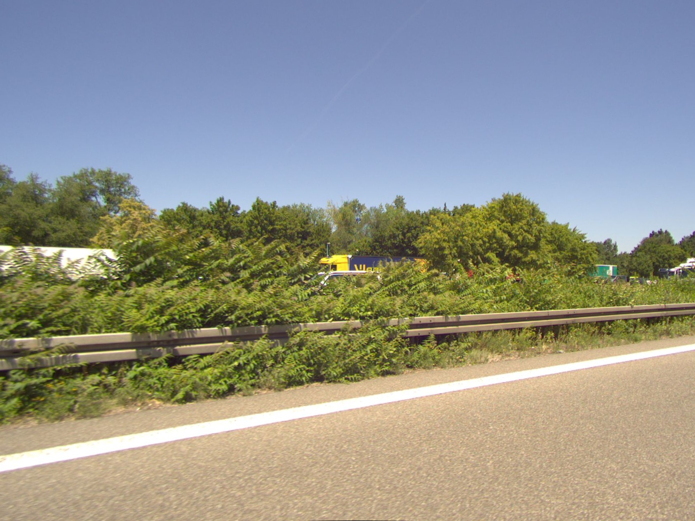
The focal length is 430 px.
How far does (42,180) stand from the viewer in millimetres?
64857

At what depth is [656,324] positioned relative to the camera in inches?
410

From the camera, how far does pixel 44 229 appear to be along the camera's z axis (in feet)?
212

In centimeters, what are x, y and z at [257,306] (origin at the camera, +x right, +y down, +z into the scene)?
(-119, 59, 572)

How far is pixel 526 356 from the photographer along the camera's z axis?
282 inches

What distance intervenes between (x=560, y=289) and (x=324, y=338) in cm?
583

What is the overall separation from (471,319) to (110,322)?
18.6 ft

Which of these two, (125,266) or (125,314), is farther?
(125,266)

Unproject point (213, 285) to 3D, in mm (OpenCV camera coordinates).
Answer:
(-2037, 363, 6562)

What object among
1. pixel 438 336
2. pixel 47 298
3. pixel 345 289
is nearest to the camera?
pixel 47 298

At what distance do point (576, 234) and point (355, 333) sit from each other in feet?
194

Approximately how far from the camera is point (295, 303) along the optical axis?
6.37m

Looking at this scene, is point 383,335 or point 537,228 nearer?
point 383,335

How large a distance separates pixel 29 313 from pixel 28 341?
0.41 metres

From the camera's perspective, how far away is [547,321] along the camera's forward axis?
873cm

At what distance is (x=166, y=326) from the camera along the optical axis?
5.13 m

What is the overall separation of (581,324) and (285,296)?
7090 millimetres

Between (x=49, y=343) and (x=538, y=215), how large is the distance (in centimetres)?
4477

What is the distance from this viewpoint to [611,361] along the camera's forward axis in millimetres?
6878

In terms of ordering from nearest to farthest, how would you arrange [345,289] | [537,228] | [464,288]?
[345,289] < [464,288] < [537,228]

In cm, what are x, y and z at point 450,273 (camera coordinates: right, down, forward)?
(250, 30, 1035)

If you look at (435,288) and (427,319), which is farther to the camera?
(435,288)

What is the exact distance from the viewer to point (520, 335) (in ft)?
26.2
